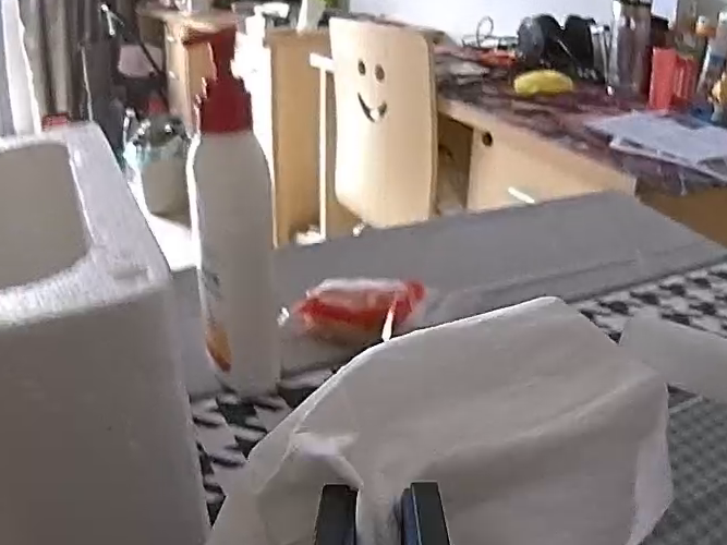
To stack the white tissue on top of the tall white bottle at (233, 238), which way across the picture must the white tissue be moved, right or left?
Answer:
left
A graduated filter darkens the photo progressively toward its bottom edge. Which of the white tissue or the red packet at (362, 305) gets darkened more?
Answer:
the white tissue
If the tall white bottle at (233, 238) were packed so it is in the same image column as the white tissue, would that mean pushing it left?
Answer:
no
